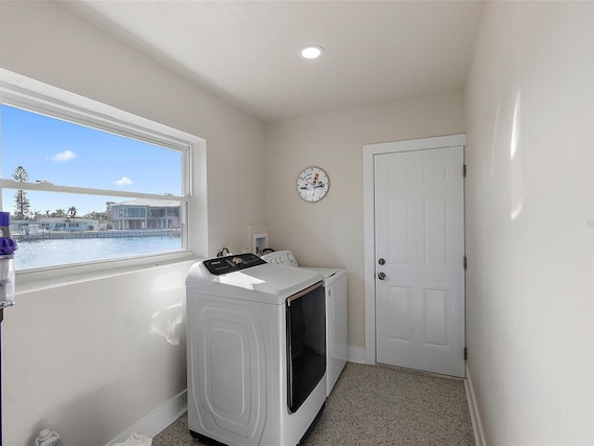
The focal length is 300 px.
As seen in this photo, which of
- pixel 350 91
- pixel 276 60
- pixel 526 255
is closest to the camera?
pixel 526 255

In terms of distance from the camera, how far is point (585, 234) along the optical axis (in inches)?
23.0

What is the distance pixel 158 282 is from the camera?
78.8 inches

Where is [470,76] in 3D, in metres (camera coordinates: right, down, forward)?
(1.24, -1.04, 2.18)

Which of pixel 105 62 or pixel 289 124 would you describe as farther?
pixel 289 124

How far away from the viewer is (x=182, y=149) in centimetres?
244

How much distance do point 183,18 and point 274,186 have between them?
189 cm

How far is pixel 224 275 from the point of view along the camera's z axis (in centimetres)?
184

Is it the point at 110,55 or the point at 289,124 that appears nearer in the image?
the point at 110,55

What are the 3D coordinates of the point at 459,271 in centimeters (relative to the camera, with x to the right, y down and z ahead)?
(139, 41, 260)

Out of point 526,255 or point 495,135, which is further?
point 495,135

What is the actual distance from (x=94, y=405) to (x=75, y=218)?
1.04m

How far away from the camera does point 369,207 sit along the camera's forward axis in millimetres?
2869

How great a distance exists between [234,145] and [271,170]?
24.2 inches

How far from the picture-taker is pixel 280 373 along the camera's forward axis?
5.29ft

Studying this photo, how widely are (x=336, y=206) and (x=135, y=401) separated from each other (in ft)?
7.33

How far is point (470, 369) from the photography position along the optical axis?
7.80ft

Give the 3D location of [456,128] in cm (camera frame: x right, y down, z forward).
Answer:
(137, -80, 261)

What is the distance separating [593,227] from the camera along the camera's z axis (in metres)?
0.55

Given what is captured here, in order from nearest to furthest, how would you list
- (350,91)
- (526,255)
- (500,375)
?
(526,255)
(500,375)
(350,91)

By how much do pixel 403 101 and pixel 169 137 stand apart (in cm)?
206

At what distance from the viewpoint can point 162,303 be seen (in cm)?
203

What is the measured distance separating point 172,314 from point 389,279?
190cm
